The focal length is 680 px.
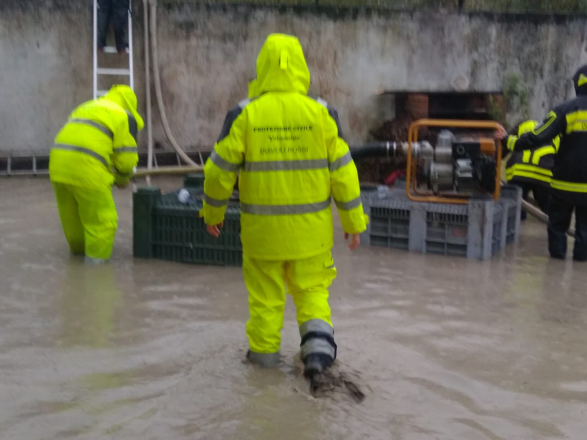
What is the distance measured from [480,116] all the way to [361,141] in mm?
1783

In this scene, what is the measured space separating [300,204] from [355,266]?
7.83 feet

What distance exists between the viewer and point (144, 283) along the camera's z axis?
4.88 meters

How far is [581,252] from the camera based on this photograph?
5830 mm

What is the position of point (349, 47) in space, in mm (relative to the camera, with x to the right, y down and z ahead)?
(840, -2601, 10202)

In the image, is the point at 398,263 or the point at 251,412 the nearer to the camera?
the point at 251,412

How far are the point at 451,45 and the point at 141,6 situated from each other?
184 inches

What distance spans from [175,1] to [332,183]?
7422mm

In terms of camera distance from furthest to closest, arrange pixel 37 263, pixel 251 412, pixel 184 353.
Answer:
1. pixel 37 263
2. pixel 184 353
3. pixel 251 412

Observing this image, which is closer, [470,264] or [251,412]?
[251,412]

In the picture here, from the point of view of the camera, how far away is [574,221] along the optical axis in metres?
7.75

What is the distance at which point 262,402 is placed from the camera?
9.86 feet

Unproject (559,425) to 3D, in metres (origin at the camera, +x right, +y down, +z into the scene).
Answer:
(1.13, 0.87, 2.86)

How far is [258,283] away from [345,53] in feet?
24.7

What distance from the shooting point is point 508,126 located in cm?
1048

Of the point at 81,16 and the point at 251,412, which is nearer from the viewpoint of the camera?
the point at 251,412

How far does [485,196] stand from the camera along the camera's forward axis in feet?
18.8

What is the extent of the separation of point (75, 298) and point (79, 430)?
6.20 ft

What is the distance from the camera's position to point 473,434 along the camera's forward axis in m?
2.77

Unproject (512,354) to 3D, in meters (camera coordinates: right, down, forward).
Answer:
(1.18, 0.73, 3.65)

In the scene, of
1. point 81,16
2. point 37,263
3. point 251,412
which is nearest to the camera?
point 251,412

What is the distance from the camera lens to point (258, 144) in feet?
10.4

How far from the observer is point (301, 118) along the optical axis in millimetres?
3167
